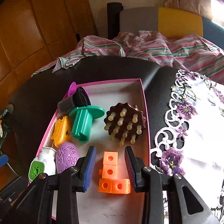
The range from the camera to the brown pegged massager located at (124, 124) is 5.8 in.
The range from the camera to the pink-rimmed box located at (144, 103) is 7.3 in.
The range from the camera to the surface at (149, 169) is 2.8 in.
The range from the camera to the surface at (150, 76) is 12.3 in.
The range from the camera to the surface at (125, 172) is 5.5 in.
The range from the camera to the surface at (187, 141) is 6.0 in.
